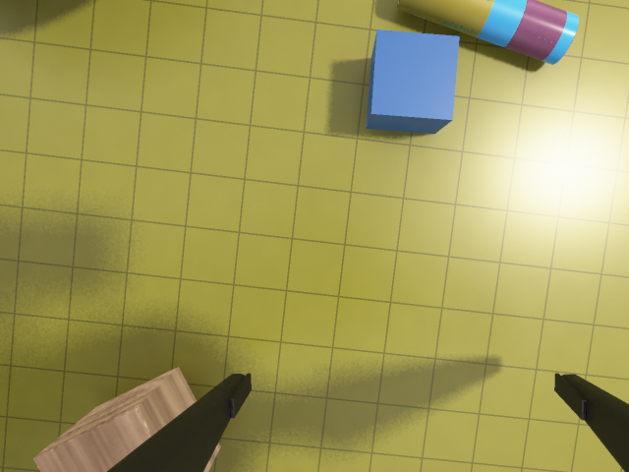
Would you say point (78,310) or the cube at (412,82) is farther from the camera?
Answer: point (78,310)
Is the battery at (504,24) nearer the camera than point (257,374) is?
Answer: yes
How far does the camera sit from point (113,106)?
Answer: ~18.3 cm
